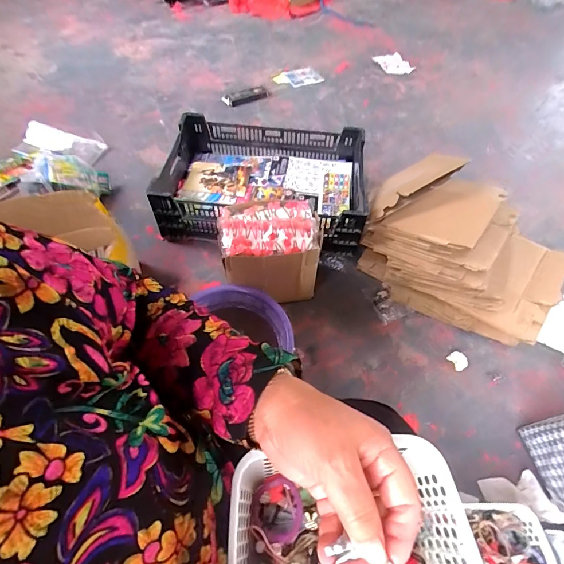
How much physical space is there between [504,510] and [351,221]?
2.300ft

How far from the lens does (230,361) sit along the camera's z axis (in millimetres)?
257

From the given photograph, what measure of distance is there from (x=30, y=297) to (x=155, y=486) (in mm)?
130

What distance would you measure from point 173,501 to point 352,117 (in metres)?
1.568

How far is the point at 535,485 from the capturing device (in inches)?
28.39

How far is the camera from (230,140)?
121.9cm

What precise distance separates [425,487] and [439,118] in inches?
58.07

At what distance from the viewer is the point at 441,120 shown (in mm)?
1415

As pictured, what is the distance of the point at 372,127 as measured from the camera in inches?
56.73

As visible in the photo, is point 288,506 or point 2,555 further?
point 288,506

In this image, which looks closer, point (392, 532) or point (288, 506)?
point (392, 532)

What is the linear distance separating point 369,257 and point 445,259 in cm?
22.2

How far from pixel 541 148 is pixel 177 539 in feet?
5.924

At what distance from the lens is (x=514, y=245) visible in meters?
1.006

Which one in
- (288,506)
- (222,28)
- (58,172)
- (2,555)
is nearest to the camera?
(2,555)

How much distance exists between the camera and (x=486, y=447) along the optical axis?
789 mm

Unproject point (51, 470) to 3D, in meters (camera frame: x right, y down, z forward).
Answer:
(-0.107, 0.088, 0.163)

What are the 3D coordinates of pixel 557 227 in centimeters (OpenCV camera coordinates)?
(92.6, -18.4, 117.6)

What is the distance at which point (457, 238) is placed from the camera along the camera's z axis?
0.947 meters

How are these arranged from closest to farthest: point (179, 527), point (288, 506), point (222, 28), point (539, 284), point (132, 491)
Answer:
point (132, 491)
point (179, 527)
point (288, 506)
point (539, 284)
point (222, 28)

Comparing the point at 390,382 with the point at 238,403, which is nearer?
the point at 238,403

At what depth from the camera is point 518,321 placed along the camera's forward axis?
0.879 metres

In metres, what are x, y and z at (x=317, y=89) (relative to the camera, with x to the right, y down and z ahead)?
(0.163, -0.887, 1.614)
